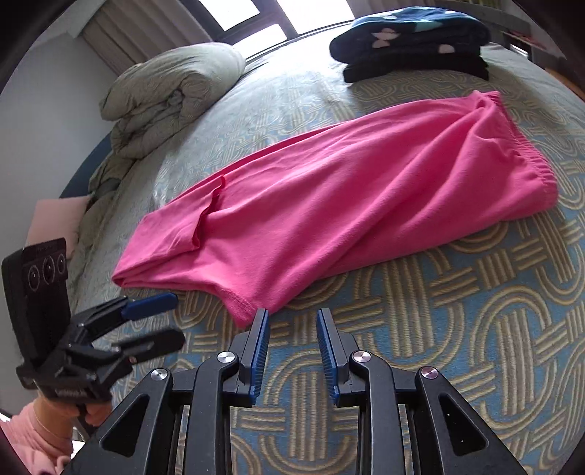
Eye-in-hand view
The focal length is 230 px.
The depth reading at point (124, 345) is 10.0 cm.
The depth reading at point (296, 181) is 18.5 cm.
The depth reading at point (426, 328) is 10.6 cm.
